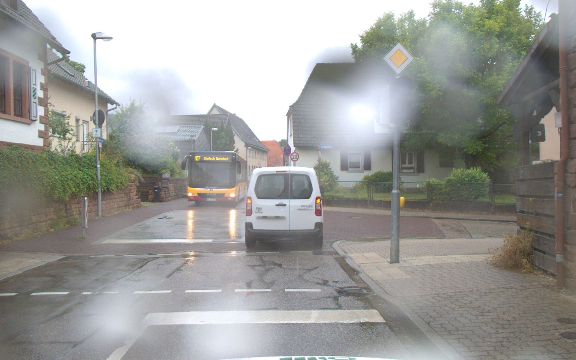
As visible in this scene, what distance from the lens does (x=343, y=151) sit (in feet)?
107

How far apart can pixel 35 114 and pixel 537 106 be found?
1618 cm

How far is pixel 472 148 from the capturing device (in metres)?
26.0

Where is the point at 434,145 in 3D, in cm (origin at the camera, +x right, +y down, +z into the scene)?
(950, -203, 3239)

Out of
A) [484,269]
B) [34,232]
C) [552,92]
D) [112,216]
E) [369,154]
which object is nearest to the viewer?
[552,92]

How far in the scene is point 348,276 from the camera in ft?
25.4

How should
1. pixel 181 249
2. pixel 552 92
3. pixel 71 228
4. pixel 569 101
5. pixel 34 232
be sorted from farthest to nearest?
pixel 71 228
pixel 34 232
pixel 181 249
pixel 552 92
pixel 569 101

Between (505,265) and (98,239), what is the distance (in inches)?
376

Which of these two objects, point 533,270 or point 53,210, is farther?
point 53,210

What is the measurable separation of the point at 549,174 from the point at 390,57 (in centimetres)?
334

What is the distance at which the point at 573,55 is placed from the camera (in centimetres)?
581

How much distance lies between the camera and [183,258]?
9894mm

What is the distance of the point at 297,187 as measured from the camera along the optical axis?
34.6ft

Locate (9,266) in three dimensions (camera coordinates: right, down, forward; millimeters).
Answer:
(-5223, 1572, 8942)

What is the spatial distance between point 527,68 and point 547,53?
768 millimetres

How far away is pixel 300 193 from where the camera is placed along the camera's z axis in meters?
10.5

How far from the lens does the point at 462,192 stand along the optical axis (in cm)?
2177

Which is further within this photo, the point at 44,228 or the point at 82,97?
the point at 82,97

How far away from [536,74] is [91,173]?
14347 mm

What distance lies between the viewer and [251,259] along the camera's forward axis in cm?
1013

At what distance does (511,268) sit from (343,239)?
543cm

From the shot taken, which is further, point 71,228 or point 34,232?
point 71,228

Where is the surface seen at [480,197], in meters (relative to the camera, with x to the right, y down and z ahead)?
(8.37, 0.87, 21.63)
